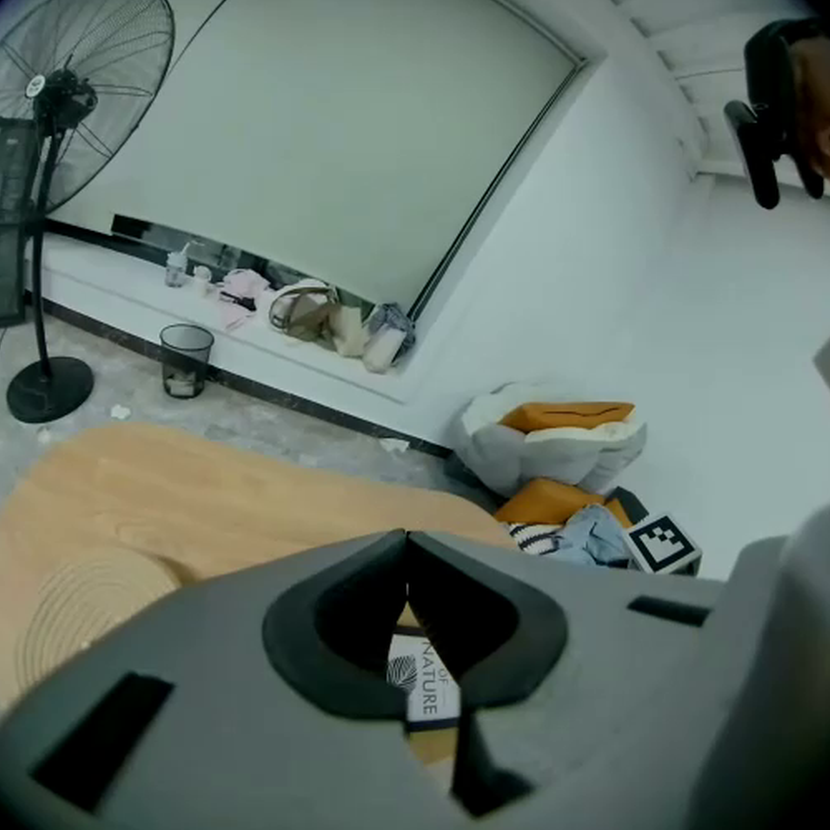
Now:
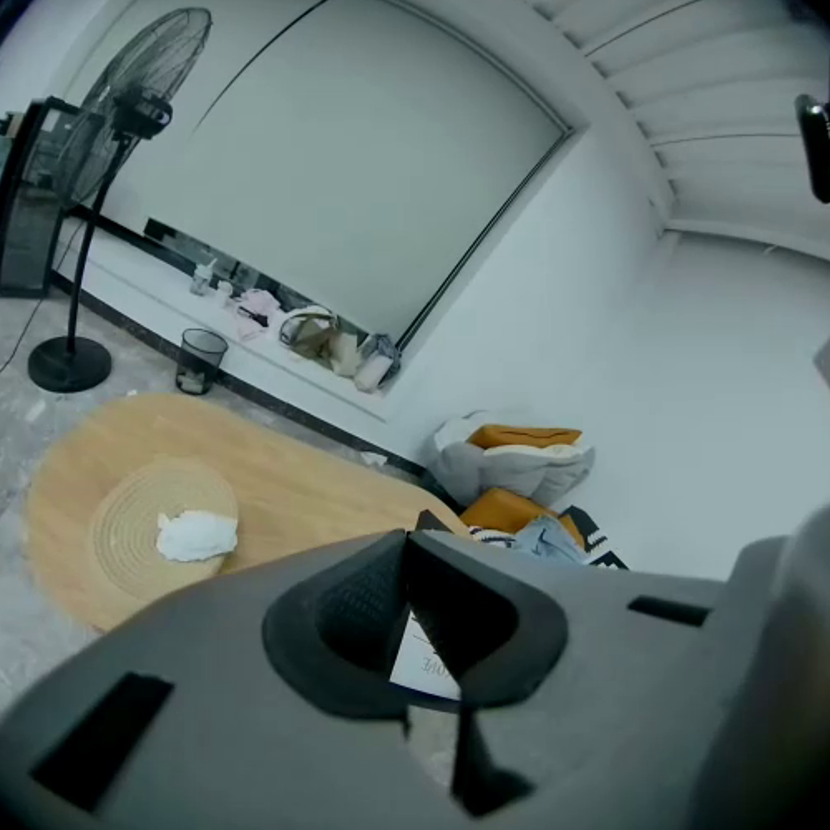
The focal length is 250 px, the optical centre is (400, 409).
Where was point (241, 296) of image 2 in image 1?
[223, 280]
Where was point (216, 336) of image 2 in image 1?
[200, 329]
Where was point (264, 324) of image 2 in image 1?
[252, 308]
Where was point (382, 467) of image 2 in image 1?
[404, 454]
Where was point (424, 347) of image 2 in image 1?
[440, 316]
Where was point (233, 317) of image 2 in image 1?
[215, 305]
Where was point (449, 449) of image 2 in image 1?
[481, 433]
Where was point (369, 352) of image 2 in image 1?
[377, 326]
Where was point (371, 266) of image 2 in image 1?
[368, 224]
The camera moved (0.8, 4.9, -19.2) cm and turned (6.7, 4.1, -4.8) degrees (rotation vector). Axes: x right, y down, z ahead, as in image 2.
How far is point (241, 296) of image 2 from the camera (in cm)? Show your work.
In image 1: (223, 280)
Lens distortion: too large to triangulate
Estimated depth ~ 116.0 cm
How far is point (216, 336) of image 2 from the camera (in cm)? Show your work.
In image 1: (200, 329)
Lens distortion: too large to triangulate
Estimated depth ~ 107.6 cm
